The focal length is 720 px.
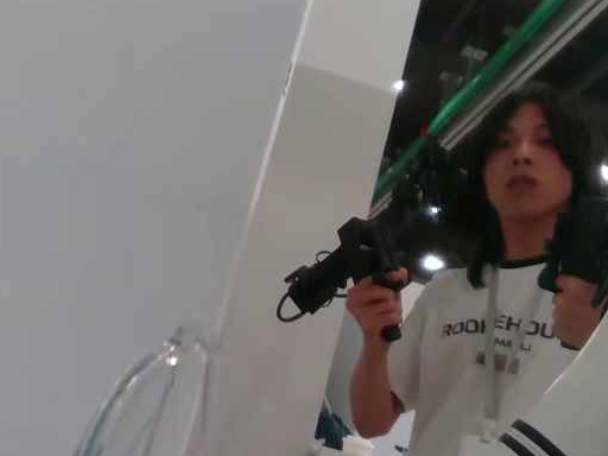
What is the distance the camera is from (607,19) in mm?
3737

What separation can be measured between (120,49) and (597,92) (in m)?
3.97

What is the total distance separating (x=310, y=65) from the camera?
1967 mm

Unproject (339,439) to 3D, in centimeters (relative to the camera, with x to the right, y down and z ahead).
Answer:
(9.0, 54.8, 187.4)

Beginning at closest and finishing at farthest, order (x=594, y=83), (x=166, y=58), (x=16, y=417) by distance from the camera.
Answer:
1. (x=16, y=417)
2. (x=166, y=58)
3. (x=594, y=83)

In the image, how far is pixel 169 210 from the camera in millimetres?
796

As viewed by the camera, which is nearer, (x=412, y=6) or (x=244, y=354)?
(x=244, y=354)

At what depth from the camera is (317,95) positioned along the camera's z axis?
1949 mm

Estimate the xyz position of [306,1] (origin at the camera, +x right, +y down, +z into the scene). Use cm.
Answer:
(0.3, -27.6, 88.9)

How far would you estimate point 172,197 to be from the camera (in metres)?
0.80

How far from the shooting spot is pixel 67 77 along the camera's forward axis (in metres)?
0.82

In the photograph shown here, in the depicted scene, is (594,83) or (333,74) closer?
(333,74)

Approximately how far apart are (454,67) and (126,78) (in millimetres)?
4058

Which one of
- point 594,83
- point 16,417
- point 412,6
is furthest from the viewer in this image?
point 594,83

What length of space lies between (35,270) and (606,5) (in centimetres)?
292.1

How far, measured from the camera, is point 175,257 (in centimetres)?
78.5

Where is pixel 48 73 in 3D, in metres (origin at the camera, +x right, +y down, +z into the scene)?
(-0.289, -0.175, 0.814)

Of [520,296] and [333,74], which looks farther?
[333,74]

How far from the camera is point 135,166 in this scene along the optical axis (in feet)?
2.63

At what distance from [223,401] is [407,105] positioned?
375.1 centimetres

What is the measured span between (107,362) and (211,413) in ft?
3.26

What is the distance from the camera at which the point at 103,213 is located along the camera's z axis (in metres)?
0.78

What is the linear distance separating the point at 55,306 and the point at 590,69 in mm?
3807
